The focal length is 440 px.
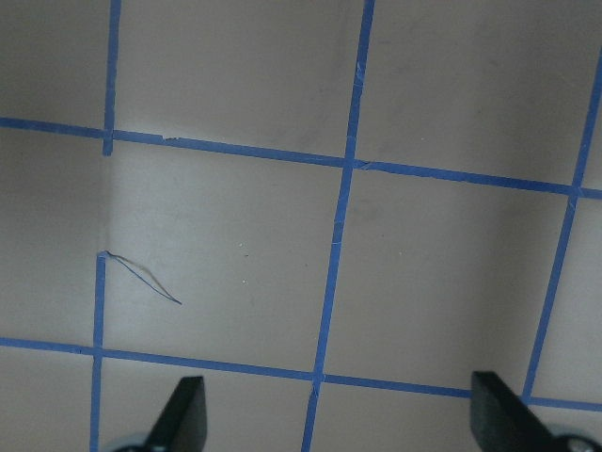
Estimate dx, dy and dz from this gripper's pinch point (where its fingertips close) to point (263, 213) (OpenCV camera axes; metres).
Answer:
(-0.053, -0.071, 0.297)

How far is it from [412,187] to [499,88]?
128 millimetres

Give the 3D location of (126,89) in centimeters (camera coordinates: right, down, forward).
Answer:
(-17.6, -13.6, 43.6)

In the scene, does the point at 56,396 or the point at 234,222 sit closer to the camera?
the point at 234,222

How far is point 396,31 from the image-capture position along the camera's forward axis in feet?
1.395

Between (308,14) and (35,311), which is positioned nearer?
(308,14)

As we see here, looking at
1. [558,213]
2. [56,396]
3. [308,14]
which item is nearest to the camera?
[308,14]

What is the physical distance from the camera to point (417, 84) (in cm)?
43.4

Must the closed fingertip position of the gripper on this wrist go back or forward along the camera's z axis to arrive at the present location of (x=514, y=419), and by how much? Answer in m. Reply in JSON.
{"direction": "back", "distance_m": 0.045}

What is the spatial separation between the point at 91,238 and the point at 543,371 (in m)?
0.516

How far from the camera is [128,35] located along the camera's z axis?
1.399ft

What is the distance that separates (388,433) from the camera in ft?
1.651

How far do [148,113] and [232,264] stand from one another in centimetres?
17.6

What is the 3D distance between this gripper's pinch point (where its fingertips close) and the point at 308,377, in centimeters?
34.9

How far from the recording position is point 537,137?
44.3cm

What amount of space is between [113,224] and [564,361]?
1.692 feet

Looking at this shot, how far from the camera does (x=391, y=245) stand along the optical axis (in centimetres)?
46.3

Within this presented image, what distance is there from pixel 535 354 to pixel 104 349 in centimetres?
47.9

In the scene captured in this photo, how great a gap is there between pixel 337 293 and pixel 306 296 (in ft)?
0.111

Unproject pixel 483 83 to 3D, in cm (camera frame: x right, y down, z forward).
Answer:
(17.9, -14.2, 43.4)

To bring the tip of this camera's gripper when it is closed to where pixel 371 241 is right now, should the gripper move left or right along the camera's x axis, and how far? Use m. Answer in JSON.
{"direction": "right", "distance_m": 0.060}

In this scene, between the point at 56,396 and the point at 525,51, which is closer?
the point at 525,51

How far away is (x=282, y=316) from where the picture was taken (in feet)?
1.568

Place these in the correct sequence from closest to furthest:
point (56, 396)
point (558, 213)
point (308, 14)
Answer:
point (308, 14)
point (558, 213)
point (56, 396)

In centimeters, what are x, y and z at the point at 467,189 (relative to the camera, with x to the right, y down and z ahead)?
(17.0, -3.8, 45.3)

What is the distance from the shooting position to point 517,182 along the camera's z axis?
0.452m

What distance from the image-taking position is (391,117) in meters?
0.440
